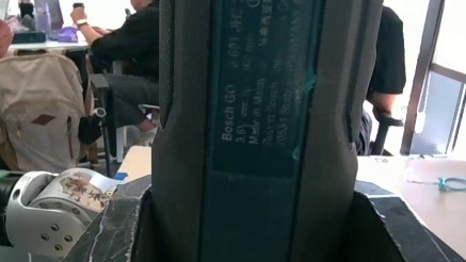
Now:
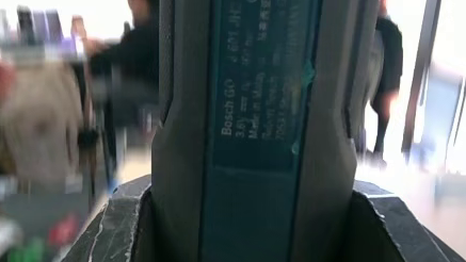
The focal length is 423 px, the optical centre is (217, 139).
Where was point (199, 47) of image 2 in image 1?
on the gripper
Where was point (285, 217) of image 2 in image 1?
on the gripper
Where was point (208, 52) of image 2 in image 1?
on the gripper
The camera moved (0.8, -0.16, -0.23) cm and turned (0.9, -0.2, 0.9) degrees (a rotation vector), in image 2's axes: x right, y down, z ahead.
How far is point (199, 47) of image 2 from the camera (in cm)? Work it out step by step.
In image 1: it moves with the camera, so can't triangulate
Depth by eye ≈ 6.1 cm
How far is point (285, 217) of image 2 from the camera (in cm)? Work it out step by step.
In image 1: it moves with the camera, so can't triangulate
Depth by eye ≈ 6.8 cm
